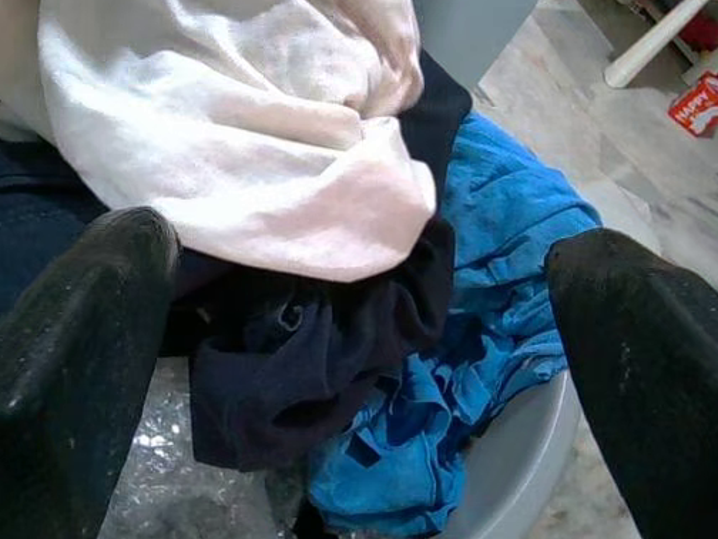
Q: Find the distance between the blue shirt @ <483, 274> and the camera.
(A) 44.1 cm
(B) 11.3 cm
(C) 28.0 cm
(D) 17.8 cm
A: (C) 28.0 cm
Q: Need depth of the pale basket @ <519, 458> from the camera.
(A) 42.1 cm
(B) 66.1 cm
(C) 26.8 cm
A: (C) 26.8 cm
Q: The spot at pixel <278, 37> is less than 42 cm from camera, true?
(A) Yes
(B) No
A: (A) Yes
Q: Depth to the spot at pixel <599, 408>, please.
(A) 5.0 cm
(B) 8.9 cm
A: (B) 8.9 cm
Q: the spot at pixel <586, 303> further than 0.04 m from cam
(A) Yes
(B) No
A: (A) Yes
